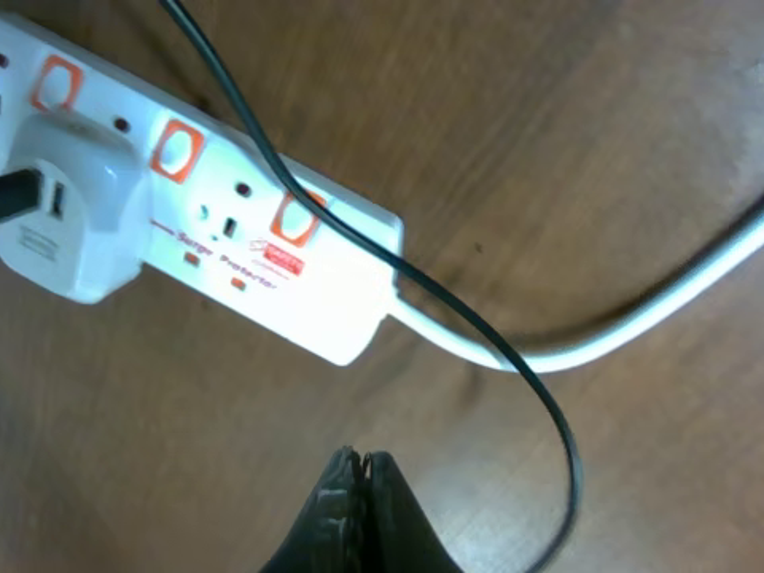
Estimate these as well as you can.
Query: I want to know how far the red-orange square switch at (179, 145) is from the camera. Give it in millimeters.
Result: It's 201 millimeters away.
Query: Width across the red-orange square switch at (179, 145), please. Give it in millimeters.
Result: 16 millimeters or so.
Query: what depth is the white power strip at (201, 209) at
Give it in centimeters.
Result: The white power strip at (201, 209) sits about 20.9 centimeters away.
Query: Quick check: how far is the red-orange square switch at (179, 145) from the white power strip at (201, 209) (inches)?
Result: Roughly 1.0 inches in a straight line.
